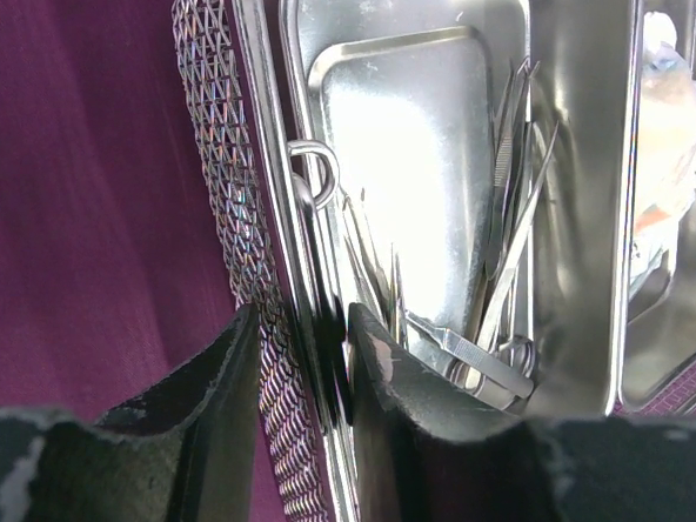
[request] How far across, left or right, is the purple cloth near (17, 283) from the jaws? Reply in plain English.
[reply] Approximately 8.3 cm to the left.
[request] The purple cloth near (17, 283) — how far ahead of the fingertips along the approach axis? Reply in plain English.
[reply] 0.5 cm ahead.
